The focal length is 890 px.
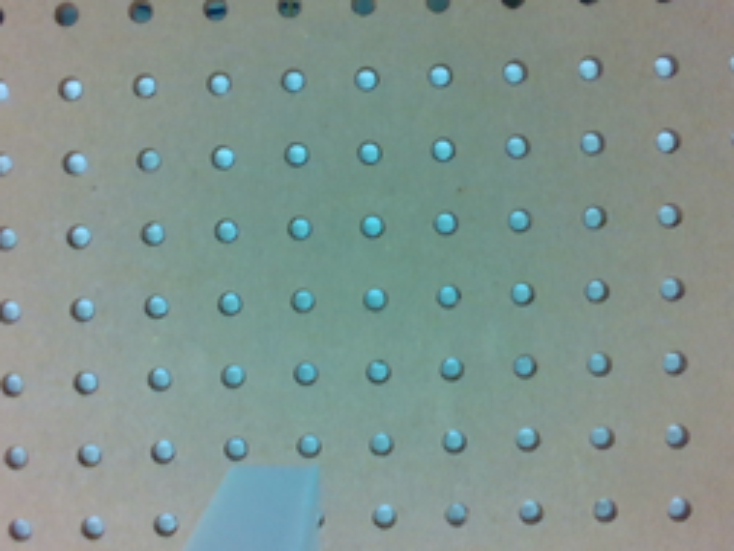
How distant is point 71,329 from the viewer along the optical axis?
30.1 centimetres

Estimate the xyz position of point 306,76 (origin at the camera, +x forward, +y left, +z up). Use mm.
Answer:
(297, 20, 67)

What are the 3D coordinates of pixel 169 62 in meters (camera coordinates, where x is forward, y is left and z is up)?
(0.297, 0.066, 0.071)

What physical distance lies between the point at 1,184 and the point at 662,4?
8.99 inches

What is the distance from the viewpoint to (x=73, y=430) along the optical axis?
11.89 inches

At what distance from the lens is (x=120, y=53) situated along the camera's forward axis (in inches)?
11.71

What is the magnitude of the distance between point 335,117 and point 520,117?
6.2 cm

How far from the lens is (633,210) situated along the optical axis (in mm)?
299

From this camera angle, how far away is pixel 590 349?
0.987 ft

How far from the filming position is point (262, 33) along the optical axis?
0.30 metres

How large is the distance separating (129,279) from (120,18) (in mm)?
87

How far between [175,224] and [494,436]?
129 mm

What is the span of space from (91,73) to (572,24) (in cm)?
16.1

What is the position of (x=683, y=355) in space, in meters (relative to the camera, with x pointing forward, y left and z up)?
(0.301, -0.106, -0.027)

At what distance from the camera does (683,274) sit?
0.984ft

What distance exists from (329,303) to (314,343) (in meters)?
0.01

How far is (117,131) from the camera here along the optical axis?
29.8cm

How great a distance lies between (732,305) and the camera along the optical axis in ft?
0.99
